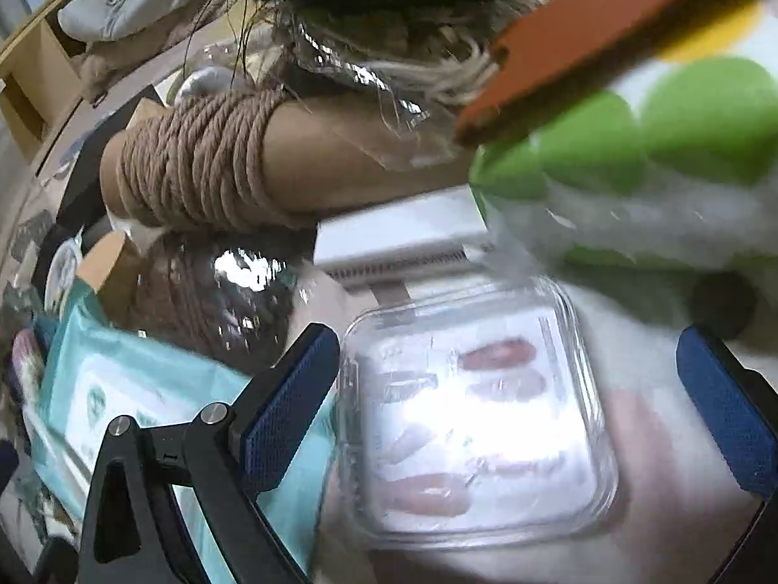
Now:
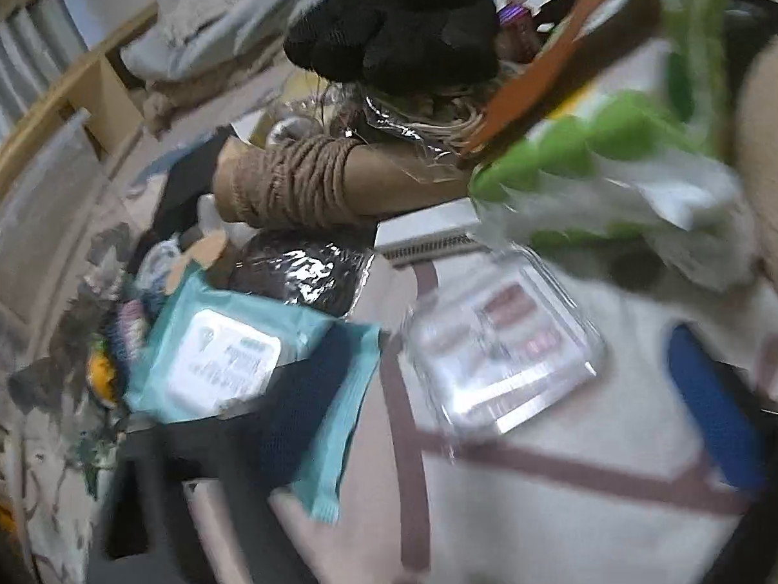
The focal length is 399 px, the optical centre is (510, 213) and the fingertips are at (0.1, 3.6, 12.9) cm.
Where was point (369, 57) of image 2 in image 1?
out of view
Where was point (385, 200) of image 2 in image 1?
[328, 190]
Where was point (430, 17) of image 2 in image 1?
out of view
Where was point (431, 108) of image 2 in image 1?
[405, 41]
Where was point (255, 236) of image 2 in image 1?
[156, 240]
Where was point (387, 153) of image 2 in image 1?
[331, 115]
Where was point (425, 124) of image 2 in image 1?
[393, 64]
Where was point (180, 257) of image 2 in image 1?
[80, 266]
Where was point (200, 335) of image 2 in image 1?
[88, 401]
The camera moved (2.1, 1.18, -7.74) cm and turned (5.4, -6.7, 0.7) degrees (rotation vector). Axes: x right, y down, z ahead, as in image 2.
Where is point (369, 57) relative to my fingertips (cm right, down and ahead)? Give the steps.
Same point in image 1: out of view, so can't triangulate
Estimated depth ≈ 17.7 cm
Right of the camera ≈ -6.9 cm
Down from the camera ≈ -7.7 cm
Offset = (right, down, depth) - fingertips = (-6.9, -7.7, 17.7) - (0.1, 3.6, 12.9) = (-7.0, -11.3, 4.8) cm
Would closing now pinch that exact spot? no
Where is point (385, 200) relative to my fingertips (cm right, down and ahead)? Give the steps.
Same point in image 1: (328, 190)
Lens distortion: small
With the camera's turn undone = (328, 190) rotated by (-5.4, 6.7, -0.7) degrees = (382, 230)
Shift in y = 230 - 200 = 30 px
Pixels from centre = 230 - 213 = 17 px
Depth = (focal length × move down - pixels from centre × move ahead) / shift = (399 × 1.18 - 17 × (-7.74)) / 30 = (470.82 - (-131.58)) / 30 = 602.4 / 30 = 20.1 cm
Right of the camera ≈ -6.6 cm
Down from the camera ≈ -0.7 cm
Offset = (right, down, depth) - fingertips = (-6.6, -0.7, 20.1) - (0.1, 3.6, 12.9) = (-6.7, -4.3, 7.2) cm
Would closing now pinch that exact spot? no
